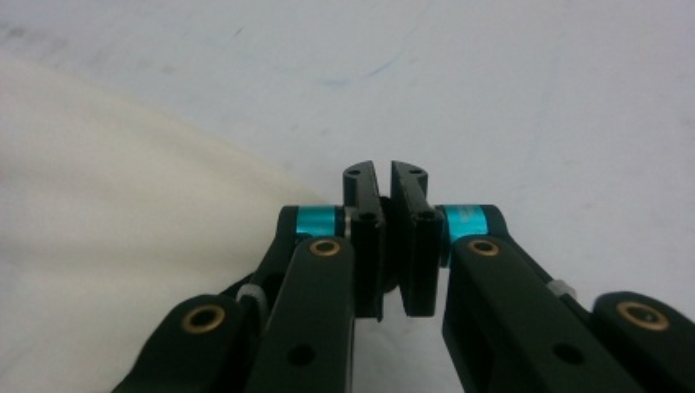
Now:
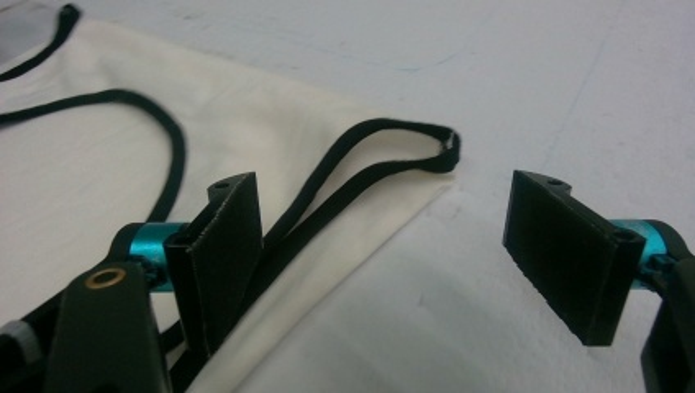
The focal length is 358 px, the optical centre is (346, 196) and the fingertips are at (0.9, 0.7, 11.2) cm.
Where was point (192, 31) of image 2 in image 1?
out of view
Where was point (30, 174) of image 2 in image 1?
out of view
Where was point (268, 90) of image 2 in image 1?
[100, 124]
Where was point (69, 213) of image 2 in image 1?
out of view
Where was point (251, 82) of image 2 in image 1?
[71, 108]
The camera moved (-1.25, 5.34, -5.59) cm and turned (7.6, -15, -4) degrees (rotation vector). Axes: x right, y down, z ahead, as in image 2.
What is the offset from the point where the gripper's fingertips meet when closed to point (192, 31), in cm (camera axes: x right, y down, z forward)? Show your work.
Match in image 1: out of view, so can't triangulate
Depth ~ 29.5 cm
Right of the camera ~ -12.9 cm
Down from the camera ~ -13.7 cm
Offset = (right, down, depth) - fingertips = (-12.9, -13.7, 29.5) - (0.9, 0.7, 11.2) = (-13.8, -14.4, 18.3) cm
Between the fingers? no
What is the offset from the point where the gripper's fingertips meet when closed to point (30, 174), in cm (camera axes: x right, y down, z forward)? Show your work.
Match in image 1: out of view, so can't triangulate
Depth ~ 20.1 cm
Right of the camera ~ -18.0 cm
Down from the camera ~ -1.2 cm
Offset = (right, down, depth) - fingertips = (-18.0, -1.2, 20.1) - (0.9, 0.7, 11.2) = (-18.9, -1.9, 8.9) cm
Between the fingers? no
